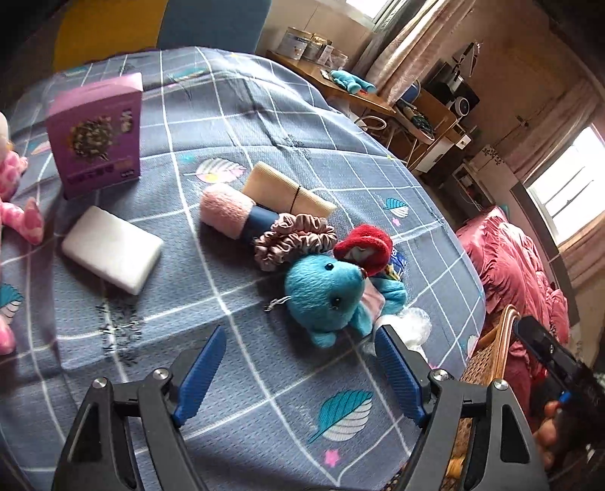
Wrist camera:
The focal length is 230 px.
Is the surface at 174,116 less than 0.2 m out from the lens?
a. Yes b. No
b
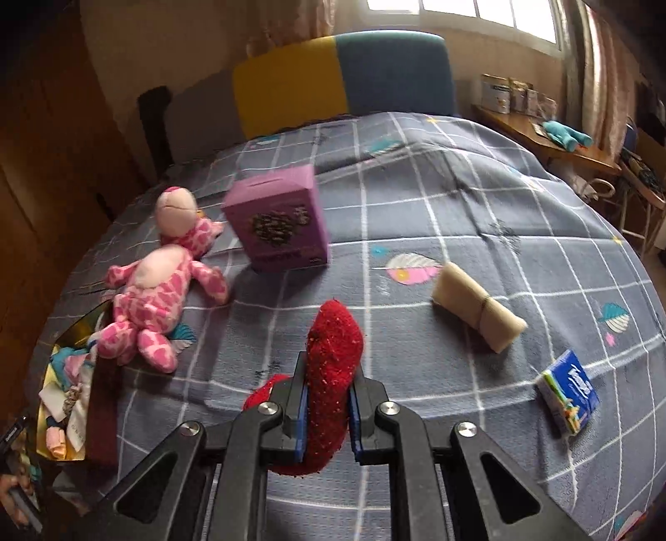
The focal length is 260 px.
Is the surface at 189,391 less than 0.12 m out from the lens?
a. No b. Yes
a
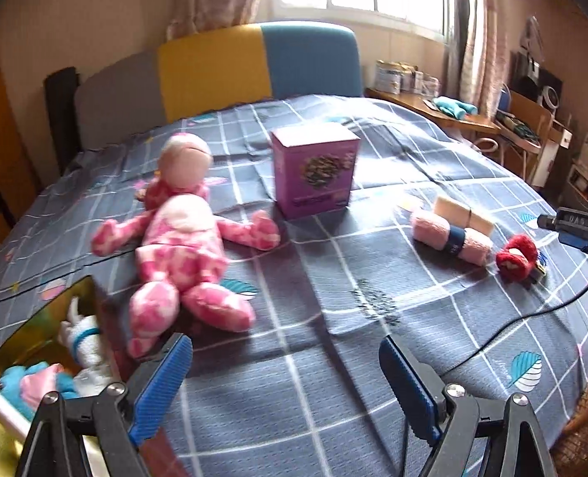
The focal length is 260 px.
Is the surface at 68,197 less than 0.3 m out from the lens?
a. No b. Yes
a
